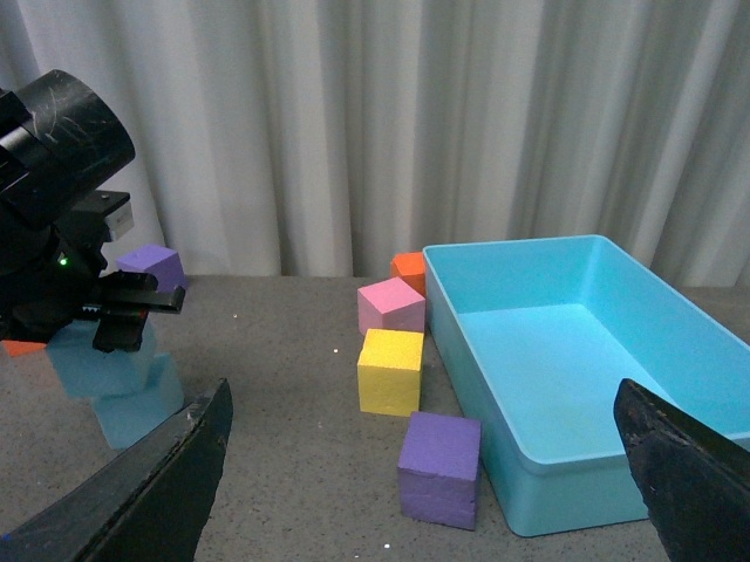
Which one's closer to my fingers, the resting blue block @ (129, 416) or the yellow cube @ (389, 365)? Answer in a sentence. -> When the resting blue block @ (129, 416) and the yellow cube @ (389, 365) are compared by distance to the fingertips, the closer is the yellow cube.
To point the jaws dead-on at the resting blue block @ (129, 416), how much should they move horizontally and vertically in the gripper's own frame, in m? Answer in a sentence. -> Aligning the claw with the resting blue block @ (129, 416) in the end effector's frame takes 0.227 m left and 0.236 m down.
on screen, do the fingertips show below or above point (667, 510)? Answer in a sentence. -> In the shot, the fingertips are above point (667, 510).
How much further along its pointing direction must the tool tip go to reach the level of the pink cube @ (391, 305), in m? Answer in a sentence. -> In the pointing direction, the distance still to close between the jaws and the pink cube @ (391, 305) is 0.369 m.
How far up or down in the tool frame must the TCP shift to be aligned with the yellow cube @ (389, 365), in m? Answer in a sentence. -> The gripper's vertical error to the yellow cube @ (389, 365), expressed in its own frame, is 0.207 m down.
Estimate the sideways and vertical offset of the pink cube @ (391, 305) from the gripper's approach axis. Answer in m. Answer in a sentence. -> The in-plane displacement from the gripper axis to the pink cube @ (391, 305) amounts to 0.009 m right and 0.211 m down.
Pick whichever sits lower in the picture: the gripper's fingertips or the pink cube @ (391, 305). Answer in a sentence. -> In the picture, the gripper's fingertips appear lower than the pink cube @ (391, 305).
